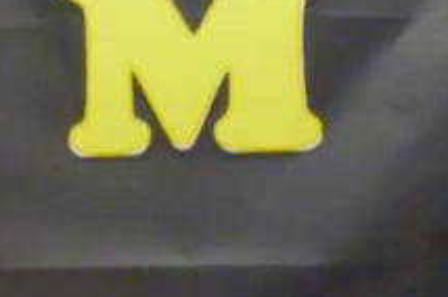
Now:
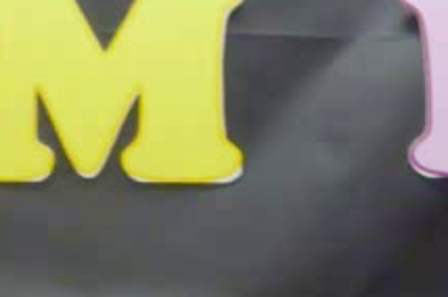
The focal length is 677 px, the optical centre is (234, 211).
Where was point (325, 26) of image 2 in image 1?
[389, 6]
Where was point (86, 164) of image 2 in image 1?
[181, 137]
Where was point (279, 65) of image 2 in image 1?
[349, 43]
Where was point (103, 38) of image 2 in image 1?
[191, 22]
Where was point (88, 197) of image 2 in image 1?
[183, 168]
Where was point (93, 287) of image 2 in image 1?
[195, 249]
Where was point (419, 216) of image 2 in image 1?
out of view
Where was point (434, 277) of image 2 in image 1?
out of view
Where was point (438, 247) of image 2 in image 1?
out of view
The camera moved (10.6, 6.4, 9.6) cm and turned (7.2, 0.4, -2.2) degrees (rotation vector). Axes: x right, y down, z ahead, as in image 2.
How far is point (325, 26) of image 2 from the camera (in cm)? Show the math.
Match in image 1: (389, 6)
Lens distortion: too large to triangulate
Depth by eye ≈ 81.0 cm
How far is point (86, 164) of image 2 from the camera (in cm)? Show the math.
Match in image 1: (181, 137)
Lens distortion: too large to triangulate
Depth by eye ≈ 79.8 cm
